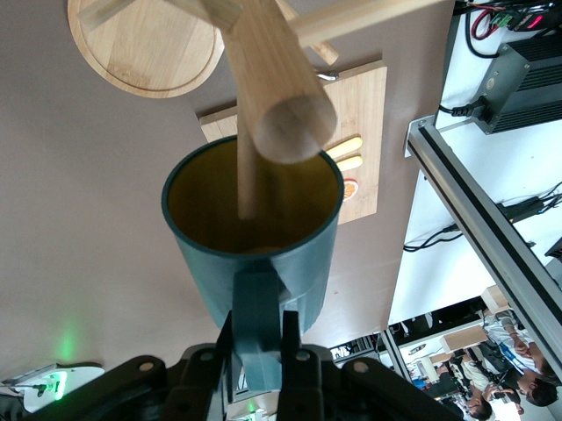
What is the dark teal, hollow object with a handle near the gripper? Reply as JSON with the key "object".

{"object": "mug"}

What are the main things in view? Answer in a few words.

Mug, wooden rack, round and rectangular boards, gripper, cables, people

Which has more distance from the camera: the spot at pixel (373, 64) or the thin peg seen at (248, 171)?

The spot at pixel (373, 64).

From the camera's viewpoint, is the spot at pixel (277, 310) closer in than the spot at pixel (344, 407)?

No.

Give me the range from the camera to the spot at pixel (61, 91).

0.353 m.

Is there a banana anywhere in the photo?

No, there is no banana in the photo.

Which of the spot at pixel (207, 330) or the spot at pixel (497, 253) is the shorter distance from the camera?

The spot at pixel (497, 253).

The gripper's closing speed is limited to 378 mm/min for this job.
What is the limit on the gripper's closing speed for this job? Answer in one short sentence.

The gripper's closing speed is limited to 378 mm/min.

